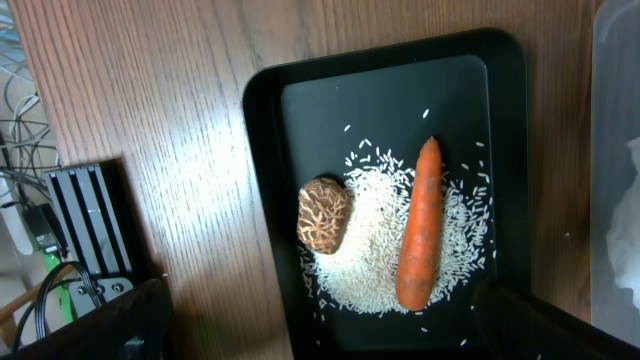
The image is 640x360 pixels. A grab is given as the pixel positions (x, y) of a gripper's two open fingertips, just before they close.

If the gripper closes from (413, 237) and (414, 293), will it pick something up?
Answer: No

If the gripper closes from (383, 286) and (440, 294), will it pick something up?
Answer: No

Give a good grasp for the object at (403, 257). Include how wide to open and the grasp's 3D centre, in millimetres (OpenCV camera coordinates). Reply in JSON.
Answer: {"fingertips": [[391, 219], [452, 225]], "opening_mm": 49, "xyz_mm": [80, 34, 263]}

